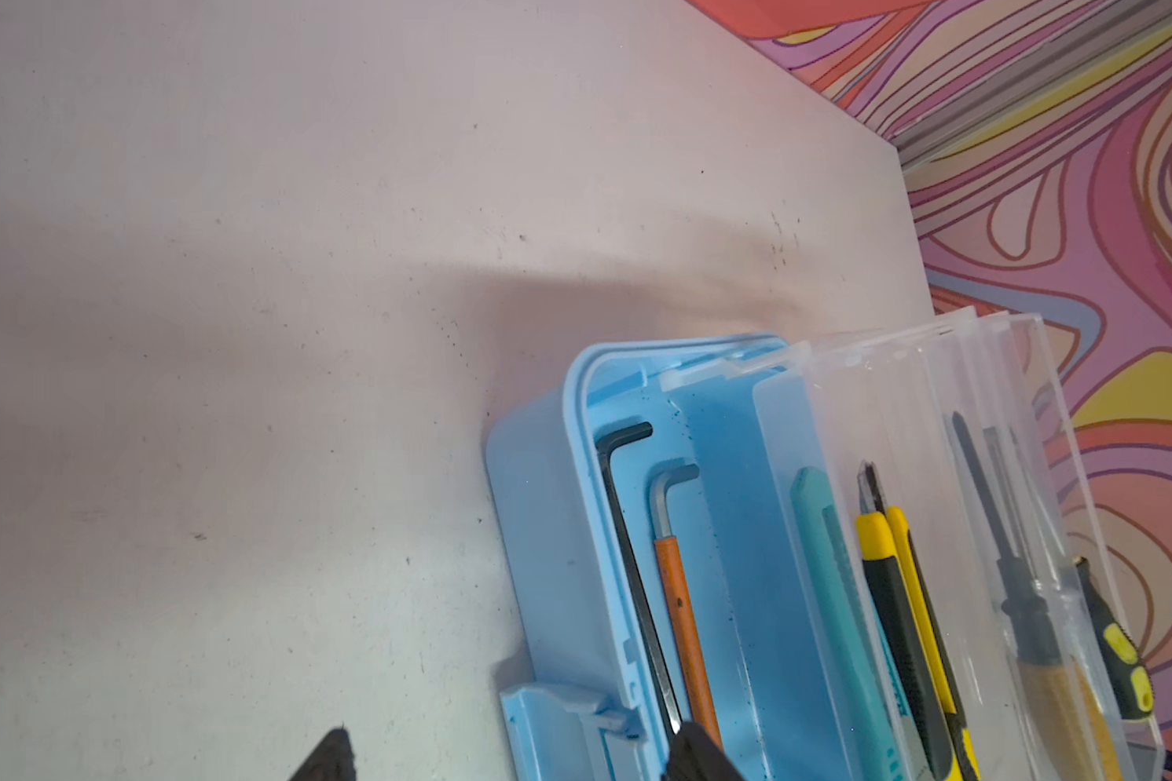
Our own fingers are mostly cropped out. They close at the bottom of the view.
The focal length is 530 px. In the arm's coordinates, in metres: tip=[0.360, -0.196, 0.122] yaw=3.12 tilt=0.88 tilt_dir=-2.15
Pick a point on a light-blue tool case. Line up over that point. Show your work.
Light-blue tool case: at (533, 502)
Where the gripper would land: (330, 687)
Gap right in the picture ≈ 0.059 m
Gap up in the picture ≈ 0.060 m
Picture right, in the arm's axes = (cos(yaw), sin(yaw)) = (cos(3.12), sin(3.12)) = (-1.000, 0.022)
Picture up, in the arm's axes = (-sin(yaw), cos(yaw)) = (-0.022, -1.000)
Move = gap right × picture right + gap up × picture up = 0.059 × (-1.000, 0.022) + 0.060 × (-0.022, -1.000) = (-0.060, -0.059) m
Goal = tip + move = (0.360, -0.196) + (-0.060, -0.059) = (0.300, -0.255) m
Length of the move = √((-0.060)² + (-0.059)²) = 0.084 m
Lined up before moving (within 0.02 m)? 0.084 ≥ 0.02, so no
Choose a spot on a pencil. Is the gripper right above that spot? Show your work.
Pencil: at (689, 634)
Where the gripper would land: (330, 687)
Gap right in the picture ≈ 0.172 m
Gap up in the picture ≈ 0.012 m
Picture right, in the arm's axes = (cos(yaw), sin(yaw)) = (cos(3.12), sin(3.12)) = (-1.000, 0.022)
Picture up, in the arm's axes = (-sin(yaw), cos(yaw)) = (-0.022, -1.000)
Move = gap right × picture right + gap up × picture up = 0.172 × (-1.000, 0.022) + 0.012 × (-0.022, -1.000) = (-0.172, -0.008) m
Goal = tip + move = (0.360, -0.196) + (-0.172, -0.008) = (0.188, -0.204) m
Length of the move = √((-0.172)² + (-0.008)²) = 0.172 m
Lined up (within 0.02 m)? 0.172 ≥ 0.02, so no
